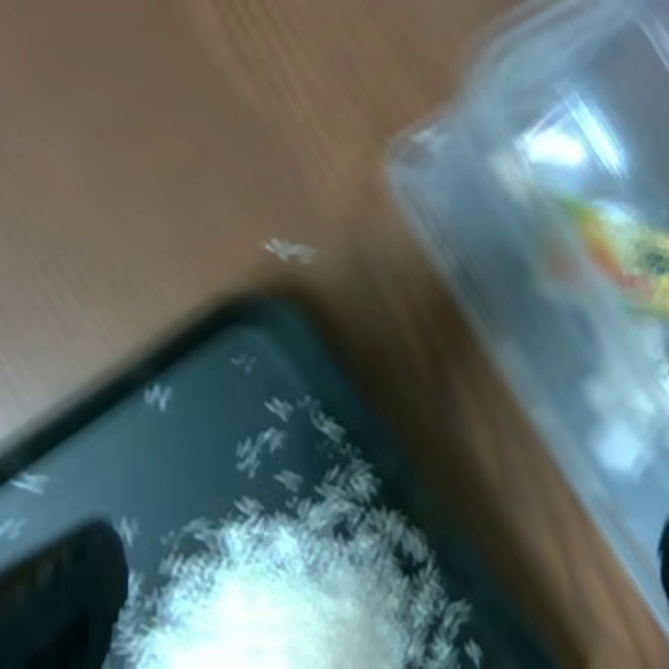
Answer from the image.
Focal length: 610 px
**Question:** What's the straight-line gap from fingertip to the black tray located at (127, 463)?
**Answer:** ~20.1 centimetres

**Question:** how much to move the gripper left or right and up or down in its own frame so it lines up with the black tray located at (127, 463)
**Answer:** 11.3 centimetres to the left and 9.2 centimetres down

